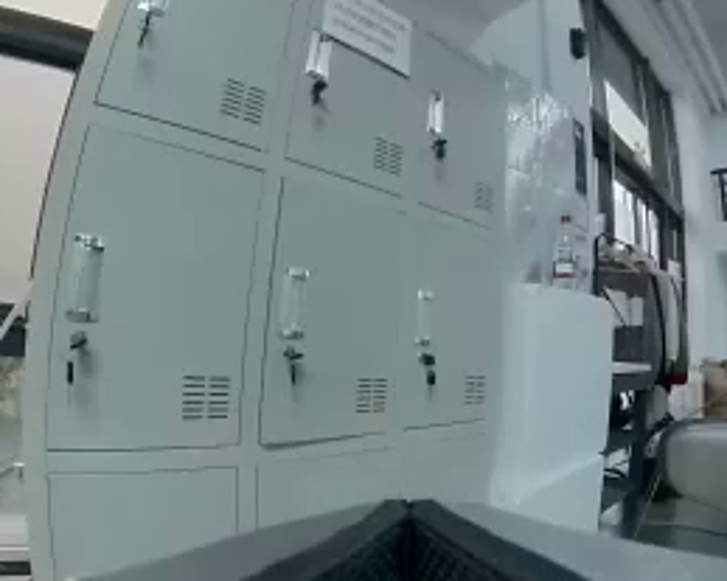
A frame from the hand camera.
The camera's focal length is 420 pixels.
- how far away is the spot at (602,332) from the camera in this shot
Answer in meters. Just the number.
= 1.189
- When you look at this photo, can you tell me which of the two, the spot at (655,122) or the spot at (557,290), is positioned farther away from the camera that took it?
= spot at (655,122)
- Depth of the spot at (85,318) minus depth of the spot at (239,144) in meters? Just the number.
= -0.132
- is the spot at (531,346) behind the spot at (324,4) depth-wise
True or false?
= true
